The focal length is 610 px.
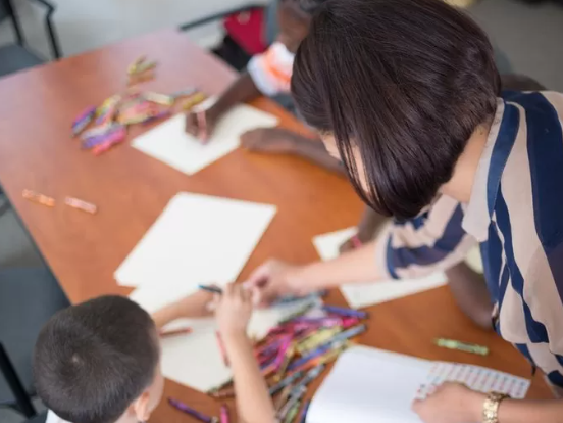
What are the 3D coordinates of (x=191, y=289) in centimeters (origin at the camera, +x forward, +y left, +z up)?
(132, 19, -17)

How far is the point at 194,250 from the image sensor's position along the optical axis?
1415mm

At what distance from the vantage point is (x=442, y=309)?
47.6 inches

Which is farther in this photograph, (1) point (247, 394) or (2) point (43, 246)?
(2) point (43, 246)

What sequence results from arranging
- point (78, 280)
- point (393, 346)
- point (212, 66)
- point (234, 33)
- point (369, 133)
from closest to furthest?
point (369, 133), point (393, 346), point (78, 280), point (212, 66), point (234, 33)

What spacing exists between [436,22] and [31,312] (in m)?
1.30

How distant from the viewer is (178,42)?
2275 millimetres

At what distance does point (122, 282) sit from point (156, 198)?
0.29 m

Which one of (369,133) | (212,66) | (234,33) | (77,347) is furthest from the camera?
(234,33)

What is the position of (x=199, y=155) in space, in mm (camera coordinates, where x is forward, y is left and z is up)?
(1705, 228, 155)

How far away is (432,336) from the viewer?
45.6 inches

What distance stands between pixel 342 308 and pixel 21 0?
9.02 ft

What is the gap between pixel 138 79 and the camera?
6.80ft

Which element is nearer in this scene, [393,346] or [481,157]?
[481,157]

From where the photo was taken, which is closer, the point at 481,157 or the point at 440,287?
the point at 481,157

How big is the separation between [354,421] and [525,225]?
0.50 m

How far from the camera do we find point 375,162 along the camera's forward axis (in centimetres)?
72

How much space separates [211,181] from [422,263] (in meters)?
0.66

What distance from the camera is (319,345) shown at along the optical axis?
1165 mm

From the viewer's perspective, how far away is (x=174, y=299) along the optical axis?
1301 mm

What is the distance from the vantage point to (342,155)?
0.76 metres

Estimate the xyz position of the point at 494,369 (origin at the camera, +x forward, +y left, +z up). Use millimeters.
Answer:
(1087, -385, -285)

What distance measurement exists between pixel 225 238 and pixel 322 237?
228 millimetres
